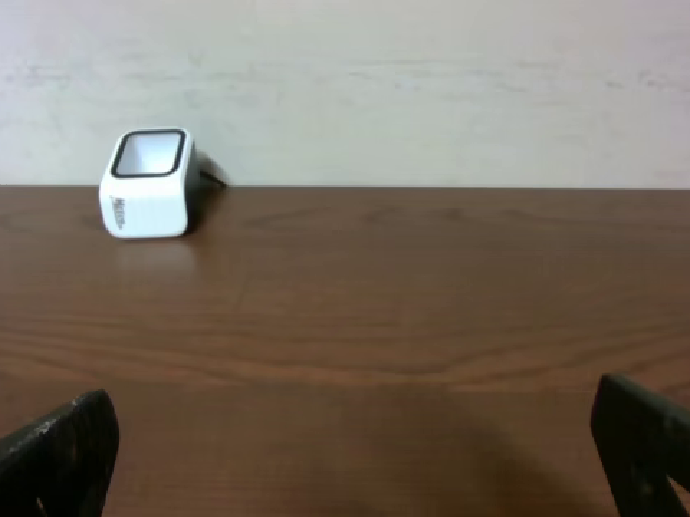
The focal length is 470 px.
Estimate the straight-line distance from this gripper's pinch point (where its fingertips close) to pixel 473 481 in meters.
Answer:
0.196

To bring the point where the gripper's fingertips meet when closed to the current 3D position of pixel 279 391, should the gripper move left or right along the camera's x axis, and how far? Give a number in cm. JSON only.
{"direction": "left", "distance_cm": 4.4}

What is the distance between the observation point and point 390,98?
543mm

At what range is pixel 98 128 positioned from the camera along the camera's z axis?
0.582 meters

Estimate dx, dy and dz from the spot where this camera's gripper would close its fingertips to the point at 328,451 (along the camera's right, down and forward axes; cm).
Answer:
(-1.0, 7.9, 17.9)

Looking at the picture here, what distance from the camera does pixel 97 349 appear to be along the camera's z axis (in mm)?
353

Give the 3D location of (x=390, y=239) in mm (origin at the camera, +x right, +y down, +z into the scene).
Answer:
(47, -20, 486)

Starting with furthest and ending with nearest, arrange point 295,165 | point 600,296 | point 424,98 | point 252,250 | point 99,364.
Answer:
point 295,165
point 424,98
point 252,250
point 600,296
point 99,364

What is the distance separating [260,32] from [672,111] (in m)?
0.478

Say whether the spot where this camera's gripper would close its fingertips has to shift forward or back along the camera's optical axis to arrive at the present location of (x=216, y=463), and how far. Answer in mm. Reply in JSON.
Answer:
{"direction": "forward", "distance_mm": 175}

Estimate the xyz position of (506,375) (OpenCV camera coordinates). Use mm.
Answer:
(111, 81, 321)

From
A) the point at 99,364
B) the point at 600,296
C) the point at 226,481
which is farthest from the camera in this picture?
the point at 600,296

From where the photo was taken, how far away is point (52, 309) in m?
0.398

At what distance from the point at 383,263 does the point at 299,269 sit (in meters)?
0.079

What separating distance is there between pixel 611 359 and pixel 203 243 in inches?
15.02

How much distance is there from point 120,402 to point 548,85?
52.7cm

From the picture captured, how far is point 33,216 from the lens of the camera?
550 mm

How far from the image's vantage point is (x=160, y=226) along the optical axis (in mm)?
483

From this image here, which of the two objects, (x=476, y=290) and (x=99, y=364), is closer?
(x=99, y=364)

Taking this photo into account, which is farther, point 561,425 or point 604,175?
point 604,175

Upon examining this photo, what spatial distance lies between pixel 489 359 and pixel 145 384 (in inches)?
9.56

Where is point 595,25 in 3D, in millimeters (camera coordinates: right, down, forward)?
(268, -249, 492)

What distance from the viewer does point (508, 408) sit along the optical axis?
29.7cm

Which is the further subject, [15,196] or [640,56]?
[15,196]

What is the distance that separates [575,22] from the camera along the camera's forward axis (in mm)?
492

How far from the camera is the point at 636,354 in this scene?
33.6 centimetres

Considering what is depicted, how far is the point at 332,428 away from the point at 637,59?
51.2 centimetres
